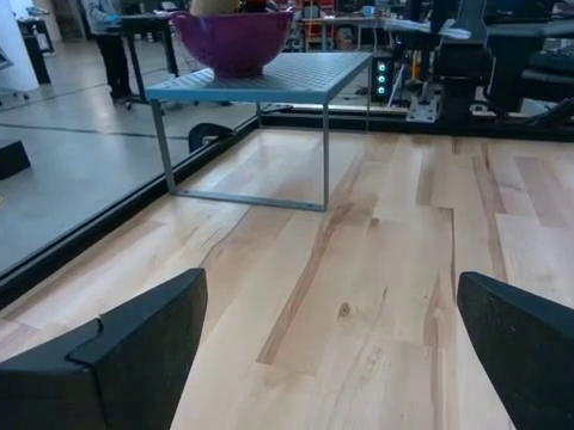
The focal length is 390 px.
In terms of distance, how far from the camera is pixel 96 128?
9.602 feet

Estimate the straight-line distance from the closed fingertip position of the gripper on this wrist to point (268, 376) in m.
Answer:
0.271

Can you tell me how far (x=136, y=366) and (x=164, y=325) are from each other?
0.011 m

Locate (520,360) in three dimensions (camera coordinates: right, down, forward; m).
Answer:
(0.050, 0.031, 0.080)

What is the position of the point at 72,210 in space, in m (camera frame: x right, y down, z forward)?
(-1.086, -0.020, 1.981)

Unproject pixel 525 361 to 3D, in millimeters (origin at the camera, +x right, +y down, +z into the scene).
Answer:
(50, 31, 78)

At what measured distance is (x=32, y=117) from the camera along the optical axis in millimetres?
3220

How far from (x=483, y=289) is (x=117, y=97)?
3820 mm

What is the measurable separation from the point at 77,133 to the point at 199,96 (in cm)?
274.3

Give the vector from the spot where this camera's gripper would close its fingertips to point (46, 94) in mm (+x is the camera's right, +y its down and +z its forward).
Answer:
(-2268, -1144, 3562)

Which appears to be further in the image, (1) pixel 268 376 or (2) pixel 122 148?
(2) pixel 122 148

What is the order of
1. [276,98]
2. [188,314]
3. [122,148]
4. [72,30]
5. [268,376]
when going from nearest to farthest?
[188,314] < [268,376] < [276,98] < [122,148] < [72,30]

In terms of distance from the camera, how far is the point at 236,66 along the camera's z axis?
0.567 metres

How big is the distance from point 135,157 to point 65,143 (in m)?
0.672

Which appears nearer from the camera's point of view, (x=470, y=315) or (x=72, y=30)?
(x=470, y=315)

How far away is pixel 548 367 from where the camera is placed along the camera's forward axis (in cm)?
7.2

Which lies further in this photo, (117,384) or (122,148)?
(122,148)

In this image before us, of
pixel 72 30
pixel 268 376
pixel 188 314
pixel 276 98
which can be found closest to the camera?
pixel 188 314

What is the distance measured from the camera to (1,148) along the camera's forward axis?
8.129 feet

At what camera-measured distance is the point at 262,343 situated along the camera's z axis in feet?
1.238

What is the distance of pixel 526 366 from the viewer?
78 mm

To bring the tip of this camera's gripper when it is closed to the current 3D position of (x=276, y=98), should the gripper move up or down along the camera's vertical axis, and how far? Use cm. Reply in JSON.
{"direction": "up", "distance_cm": 17.4}

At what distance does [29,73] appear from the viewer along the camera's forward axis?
3.704 metres

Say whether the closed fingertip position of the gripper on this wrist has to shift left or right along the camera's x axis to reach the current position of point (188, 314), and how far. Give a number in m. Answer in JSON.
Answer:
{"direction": "left", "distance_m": 0.037}

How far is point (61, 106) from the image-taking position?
3413 millimetres

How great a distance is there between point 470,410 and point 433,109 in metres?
0.709

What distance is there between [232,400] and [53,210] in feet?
6.673
